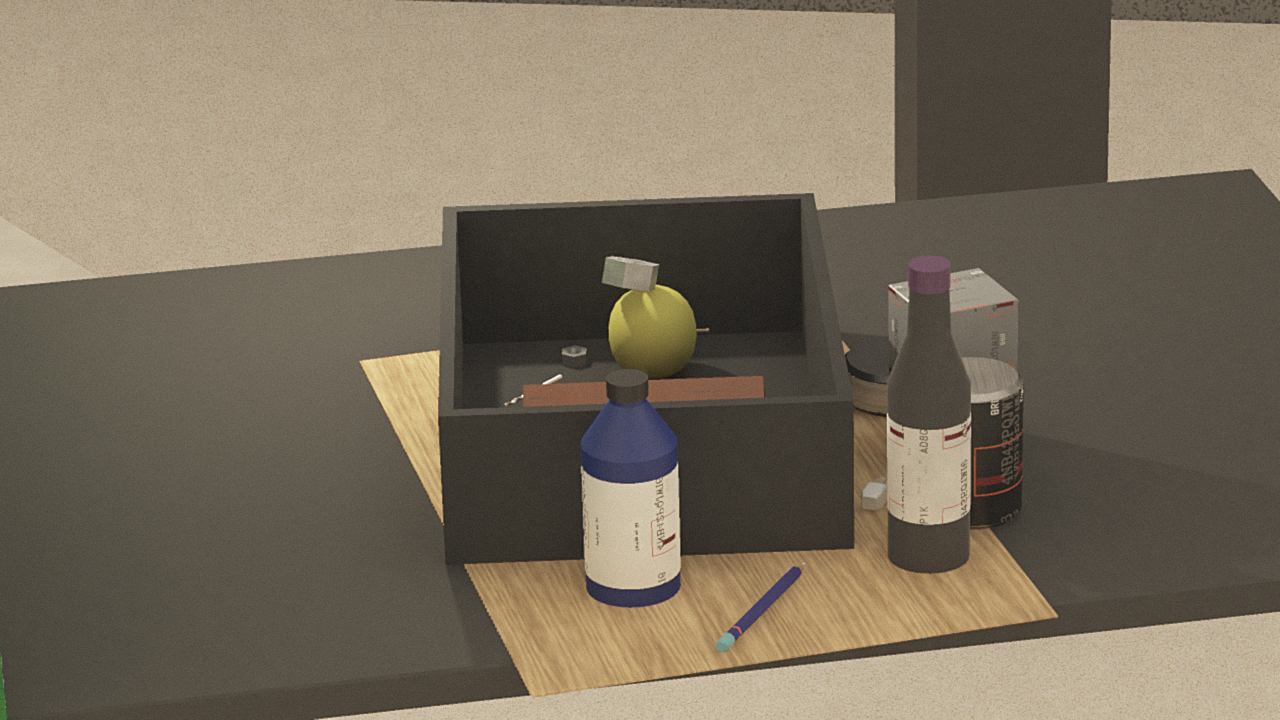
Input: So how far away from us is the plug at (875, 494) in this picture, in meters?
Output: Roughly 3.11 m.
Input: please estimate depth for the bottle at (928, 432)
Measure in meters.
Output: Roughly 2.97 m.
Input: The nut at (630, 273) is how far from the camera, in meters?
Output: Roughly 3.28 m.
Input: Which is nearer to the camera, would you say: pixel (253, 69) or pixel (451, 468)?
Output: Pixel (451, 468).
